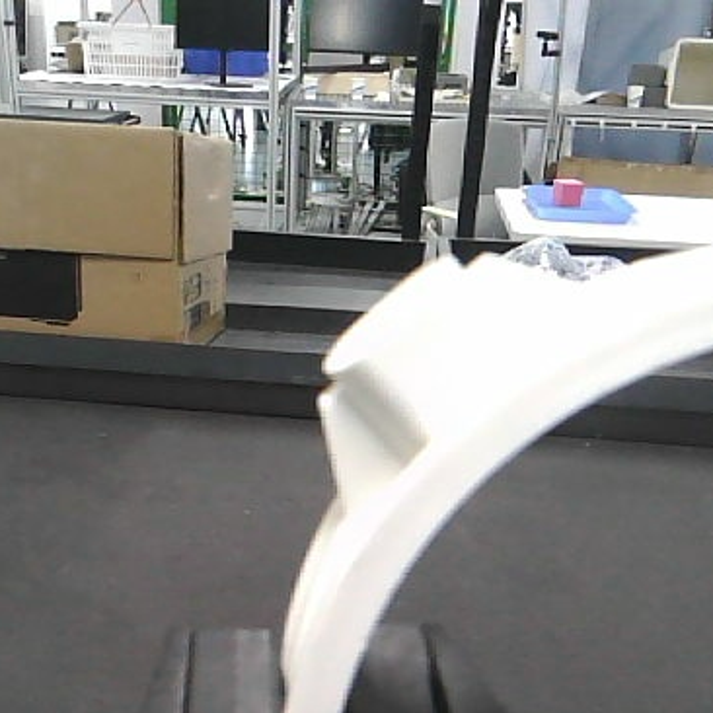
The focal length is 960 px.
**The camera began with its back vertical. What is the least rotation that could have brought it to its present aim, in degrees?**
20°

